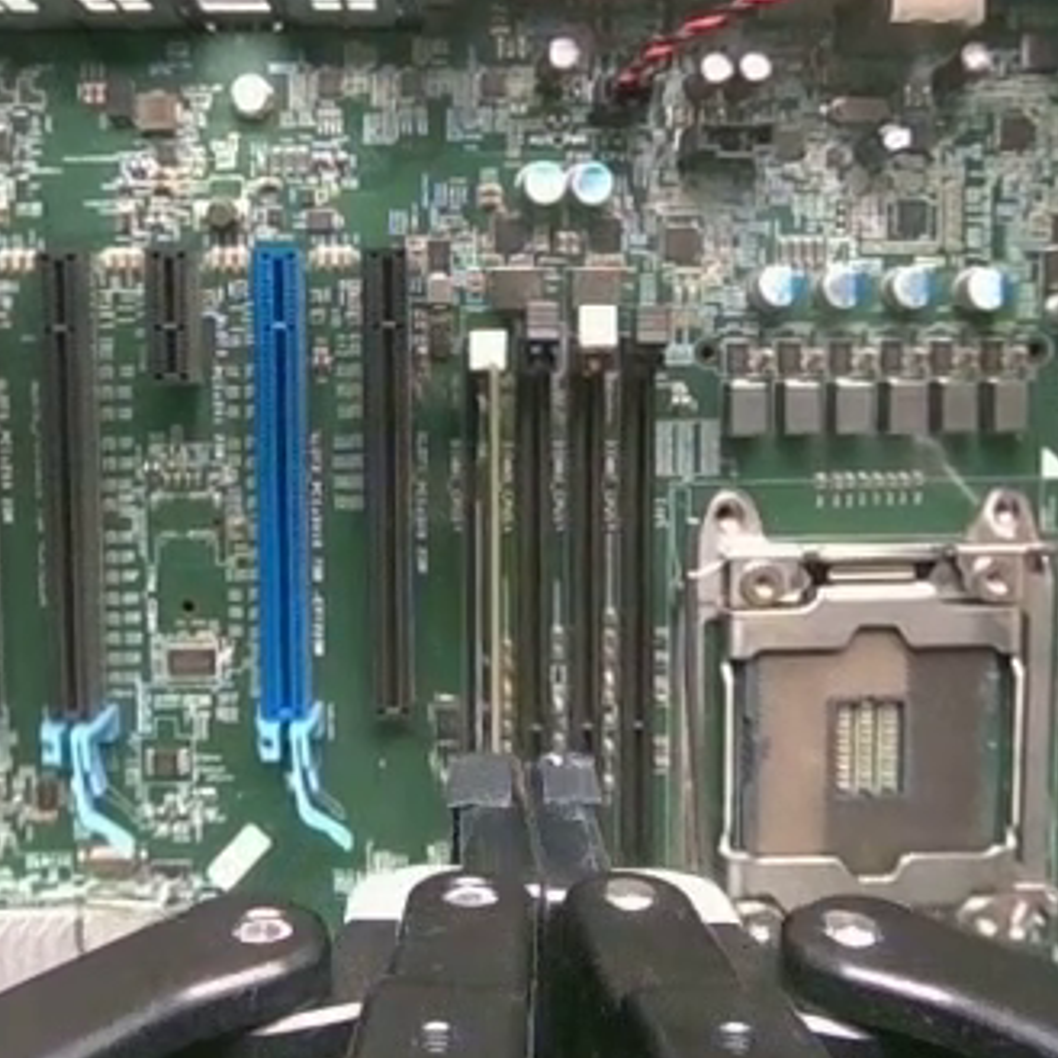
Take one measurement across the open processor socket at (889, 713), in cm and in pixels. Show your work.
True span: about 6.8 cm
Endpoints: (721, 713), (1049, 713)
Apparent span = 1049 - 721 = 328 px
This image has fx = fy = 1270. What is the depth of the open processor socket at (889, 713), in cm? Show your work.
Depth = focal length * true span / apparent span = 1270 * 6.8 / 328 = 26.3 cm
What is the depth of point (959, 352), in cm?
25.3
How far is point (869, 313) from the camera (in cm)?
25.2
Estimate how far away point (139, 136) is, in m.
0.25
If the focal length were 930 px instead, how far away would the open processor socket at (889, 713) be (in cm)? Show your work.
Depth = focal length * true span / apparent span = 930 * 6.8 / 328 = 19.3 cm
